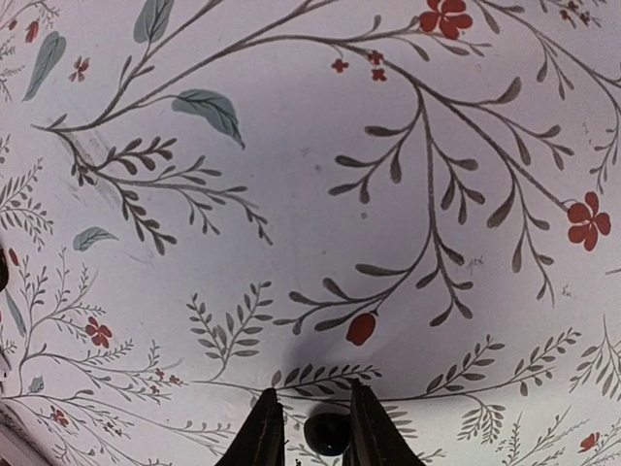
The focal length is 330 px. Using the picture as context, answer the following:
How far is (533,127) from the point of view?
7.6 cm

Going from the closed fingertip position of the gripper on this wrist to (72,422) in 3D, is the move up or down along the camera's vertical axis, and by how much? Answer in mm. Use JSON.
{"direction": "down", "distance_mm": 52}

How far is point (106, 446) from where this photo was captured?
0.409 ft

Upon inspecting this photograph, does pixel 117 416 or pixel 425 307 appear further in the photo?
pixel 117 416

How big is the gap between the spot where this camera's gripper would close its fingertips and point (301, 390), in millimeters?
8

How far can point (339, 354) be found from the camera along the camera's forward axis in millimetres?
96

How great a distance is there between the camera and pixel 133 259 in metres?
0.10

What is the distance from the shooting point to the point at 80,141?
0.316 feet

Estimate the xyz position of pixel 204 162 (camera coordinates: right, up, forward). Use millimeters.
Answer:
(-31, 20, 91)

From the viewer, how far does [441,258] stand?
0.09 m

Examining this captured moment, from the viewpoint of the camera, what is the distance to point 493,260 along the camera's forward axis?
0.09 metres

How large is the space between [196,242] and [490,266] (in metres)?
0.09

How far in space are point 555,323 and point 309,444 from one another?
0.304ft

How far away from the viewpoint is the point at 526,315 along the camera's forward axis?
0.09 metres

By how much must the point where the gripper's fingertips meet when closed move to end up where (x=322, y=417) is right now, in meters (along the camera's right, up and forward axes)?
(0.002, -0.010, 0.006)

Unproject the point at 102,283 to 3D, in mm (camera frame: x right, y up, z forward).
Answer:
(-77, -20, 104)

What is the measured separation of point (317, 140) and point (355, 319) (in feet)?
0.17

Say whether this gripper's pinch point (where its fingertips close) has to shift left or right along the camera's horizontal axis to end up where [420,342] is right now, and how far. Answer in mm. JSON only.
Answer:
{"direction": "right", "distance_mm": 31}

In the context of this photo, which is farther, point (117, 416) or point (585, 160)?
point (117, 416)

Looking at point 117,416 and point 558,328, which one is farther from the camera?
point 117,416

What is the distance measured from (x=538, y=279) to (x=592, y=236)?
0.02 m

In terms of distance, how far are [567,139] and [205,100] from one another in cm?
10.8

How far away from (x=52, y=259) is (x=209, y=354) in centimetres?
7.8

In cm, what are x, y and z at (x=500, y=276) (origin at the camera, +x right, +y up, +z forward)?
(5.5, -1.3, 8.5)

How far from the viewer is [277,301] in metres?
0.10
